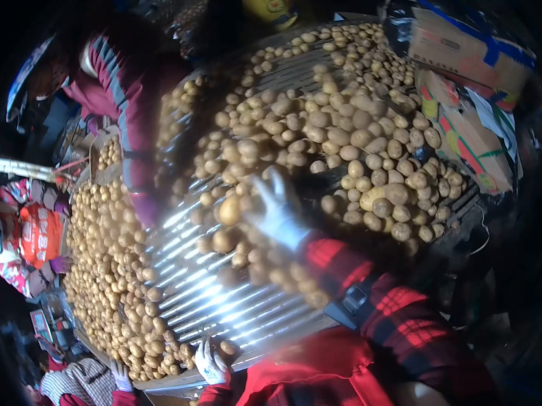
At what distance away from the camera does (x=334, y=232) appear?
1.525 feet

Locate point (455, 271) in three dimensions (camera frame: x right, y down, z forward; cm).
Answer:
(119.2, 42.0, 90.2)

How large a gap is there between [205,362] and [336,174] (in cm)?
62.7

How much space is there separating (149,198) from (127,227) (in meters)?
0.128

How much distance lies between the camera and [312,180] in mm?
533

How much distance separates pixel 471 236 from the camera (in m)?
0.916

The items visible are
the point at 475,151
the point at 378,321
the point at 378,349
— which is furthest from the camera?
the point at 475,151

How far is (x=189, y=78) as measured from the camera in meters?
0.674

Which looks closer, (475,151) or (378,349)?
(378,349)

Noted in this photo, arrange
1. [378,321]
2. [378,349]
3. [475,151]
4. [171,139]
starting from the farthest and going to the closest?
[171,139]
[475,151]
[378,321]
[378,349]

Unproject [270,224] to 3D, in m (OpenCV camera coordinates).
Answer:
(-0.001, 0.042, 0.413)

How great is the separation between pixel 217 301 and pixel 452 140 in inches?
31.29

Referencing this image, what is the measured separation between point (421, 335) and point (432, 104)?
54.4cm

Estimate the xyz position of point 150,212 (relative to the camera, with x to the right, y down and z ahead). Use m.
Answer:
(-0.402, 0.020, 0.610)

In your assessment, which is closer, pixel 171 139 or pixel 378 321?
pixel 378 321

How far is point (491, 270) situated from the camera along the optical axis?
85.9 centimetres

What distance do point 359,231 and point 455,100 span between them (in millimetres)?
438

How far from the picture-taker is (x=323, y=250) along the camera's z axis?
13.67 inches

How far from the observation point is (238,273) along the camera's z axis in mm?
535

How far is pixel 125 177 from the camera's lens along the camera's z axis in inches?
17.84

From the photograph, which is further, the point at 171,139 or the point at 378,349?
the point at 171,139

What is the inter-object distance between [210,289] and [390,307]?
0.471 m

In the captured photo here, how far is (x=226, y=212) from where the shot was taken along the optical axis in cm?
48.9
